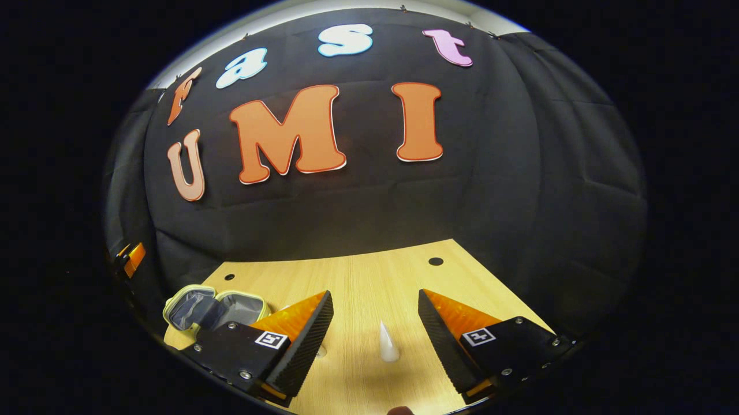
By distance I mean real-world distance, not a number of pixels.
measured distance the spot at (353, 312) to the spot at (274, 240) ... 41.7 cm
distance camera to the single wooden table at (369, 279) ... 54.1 cm
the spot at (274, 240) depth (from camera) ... 62.5 cm
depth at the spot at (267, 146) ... 46.5 cm
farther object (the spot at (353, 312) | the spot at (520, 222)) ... the spot at (520, 222)
